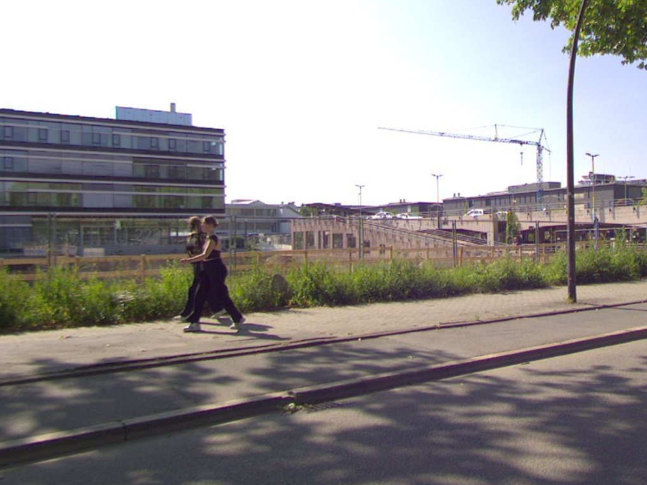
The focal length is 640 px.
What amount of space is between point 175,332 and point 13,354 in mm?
2141

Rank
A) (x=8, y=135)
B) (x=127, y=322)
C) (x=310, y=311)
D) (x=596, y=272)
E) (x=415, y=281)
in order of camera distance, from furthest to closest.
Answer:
1. (x=8, y=135)
2. (x=596, y=272)
3. (x=415, y=281)
4. (x=310, y=311)
5. (x=127, y=322)

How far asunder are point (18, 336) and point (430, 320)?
6.03 meters

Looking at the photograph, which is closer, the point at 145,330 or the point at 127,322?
the point at 145,330

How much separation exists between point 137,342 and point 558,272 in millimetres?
12047

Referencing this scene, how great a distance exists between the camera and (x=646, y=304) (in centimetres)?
1228

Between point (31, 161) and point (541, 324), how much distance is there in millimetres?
86068

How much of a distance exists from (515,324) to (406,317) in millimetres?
1949

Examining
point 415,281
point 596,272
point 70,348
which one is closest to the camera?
point 70,348

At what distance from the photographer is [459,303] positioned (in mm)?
12853

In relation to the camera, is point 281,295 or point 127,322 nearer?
point 127,322

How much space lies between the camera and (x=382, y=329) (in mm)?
9486

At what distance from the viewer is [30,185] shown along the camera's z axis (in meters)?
86.5

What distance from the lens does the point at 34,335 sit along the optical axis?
994 centimetres

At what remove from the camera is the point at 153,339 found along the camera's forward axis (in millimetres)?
9227

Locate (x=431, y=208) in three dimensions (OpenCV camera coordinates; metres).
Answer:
(13.11, -3.84, 75.29)

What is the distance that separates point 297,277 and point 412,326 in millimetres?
4761

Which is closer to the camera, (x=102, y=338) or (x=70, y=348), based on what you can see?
(x=70, y=348)

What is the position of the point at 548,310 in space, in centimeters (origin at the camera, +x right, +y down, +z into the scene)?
(424, 123, 1149)

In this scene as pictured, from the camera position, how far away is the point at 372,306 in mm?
12665

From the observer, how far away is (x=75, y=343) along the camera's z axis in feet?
29.7

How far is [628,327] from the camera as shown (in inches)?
375

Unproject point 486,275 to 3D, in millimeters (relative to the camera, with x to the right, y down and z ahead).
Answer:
(4106, 817, 15625)
